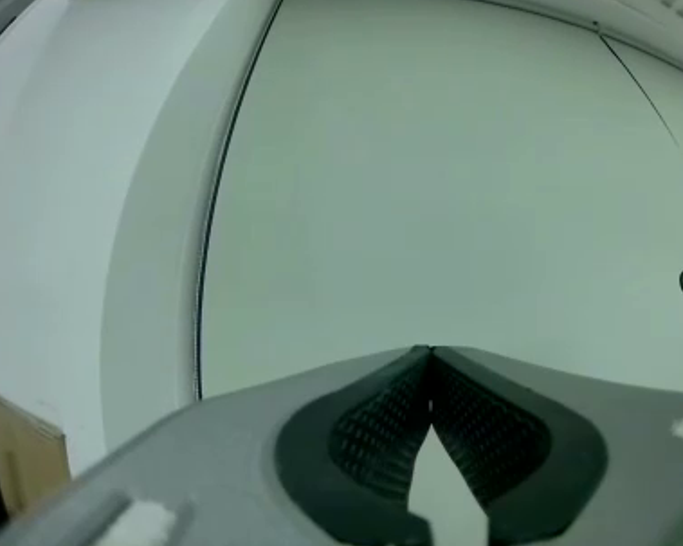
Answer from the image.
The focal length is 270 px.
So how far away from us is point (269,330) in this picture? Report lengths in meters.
About 0.533 m.
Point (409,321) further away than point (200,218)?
No.
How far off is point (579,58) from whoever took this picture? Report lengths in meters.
About 0.648 m.
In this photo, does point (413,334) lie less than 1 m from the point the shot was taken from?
Yes.
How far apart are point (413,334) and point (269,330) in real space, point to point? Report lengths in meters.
About 0.267 m.
